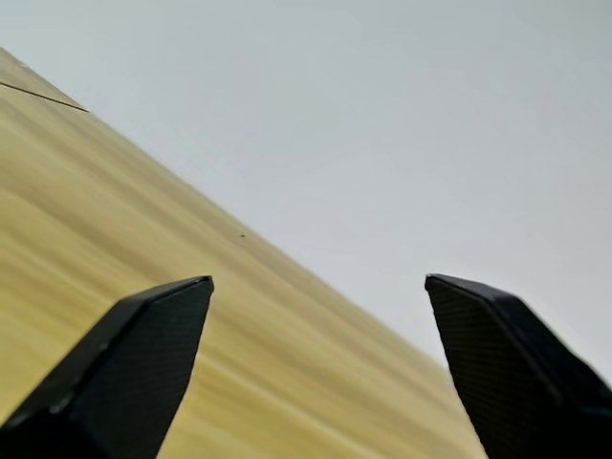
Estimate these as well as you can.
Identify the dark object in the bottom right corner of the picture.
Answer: A black gripper finger.
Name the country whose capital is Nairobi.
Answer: Kenya
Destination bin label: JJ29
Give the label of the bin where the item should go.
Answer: The item should go in the bin labelled JJ29.
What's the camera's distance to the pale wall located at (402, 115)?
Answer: 44.9 cm
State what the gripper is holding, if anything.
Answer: Nothing; it's empty.
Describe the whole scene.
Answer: A light, yellowish wood-grain surface fills the lower left, with its edge running diagonally across the view. Beyond it is a plain, pale grey area. Two black gripper fingers reach in from the bottom corners, with nothing between them.
